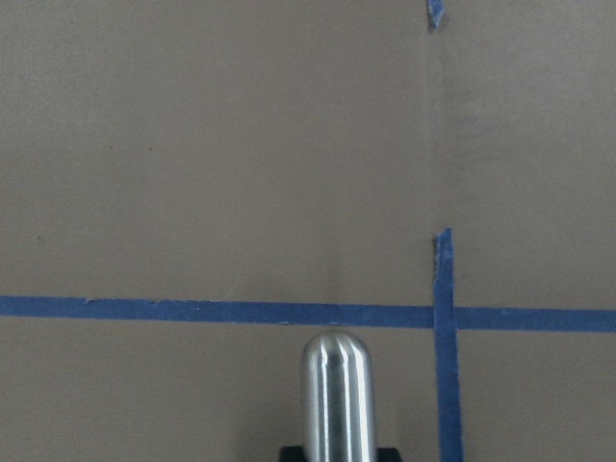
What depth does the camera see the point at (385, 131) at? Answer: 22 centimeters
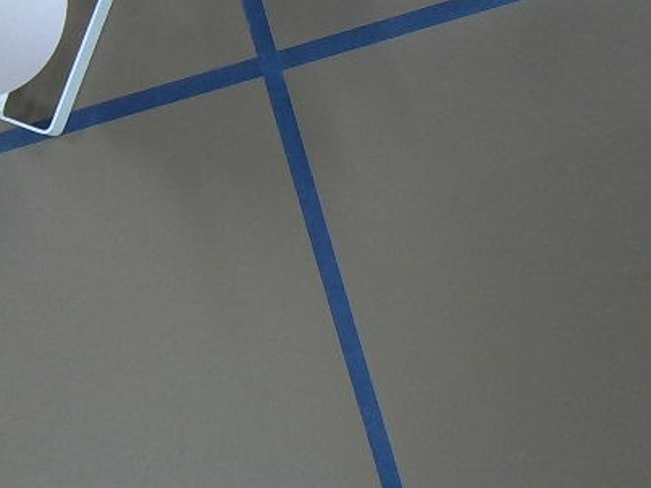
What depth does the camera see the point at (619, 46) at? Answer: 37 centimeters
